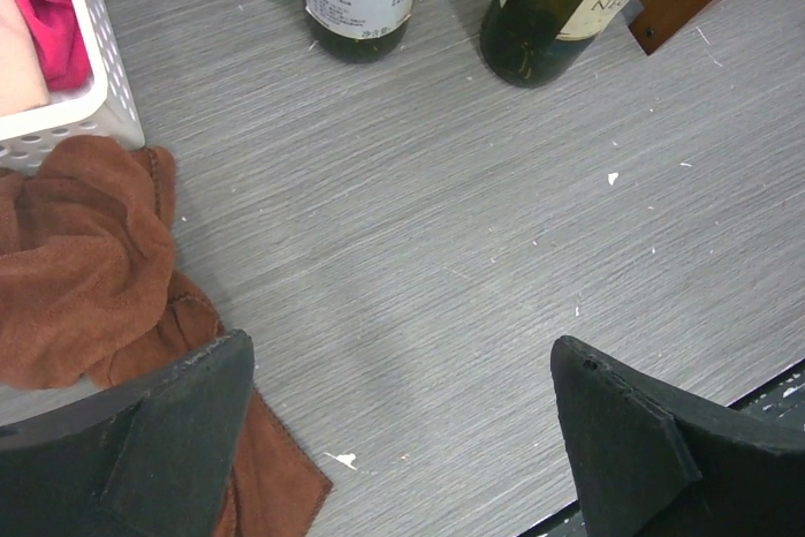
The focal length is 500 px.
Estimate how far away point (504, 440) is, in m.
0.340
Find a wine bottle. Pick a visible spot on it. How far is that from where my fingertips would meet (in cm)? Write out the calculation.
Where the fingertips would meet: pixel (400, 339), depth ≈ 14.9 cm
Wine bottle: pixel (356, 25), depth ≈ 30.6 cm
Forward = object depth − fingertip depth = 30.6 − 14.9 = 15.7 cm
Right of the fingertips ≈ -3.0 cm
Down from the fingertips ≈ -17.5 cm
Distance = √(forward² + right² + down²) = √(15.7² + (-3.0)² + (-17.5)²) = 23.7 cm
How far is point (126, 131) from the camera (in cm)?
29.4
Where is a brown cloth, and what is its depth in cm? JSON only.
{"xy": [61, 302], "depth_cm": 24.6}
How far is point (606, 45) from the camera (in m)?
0.389
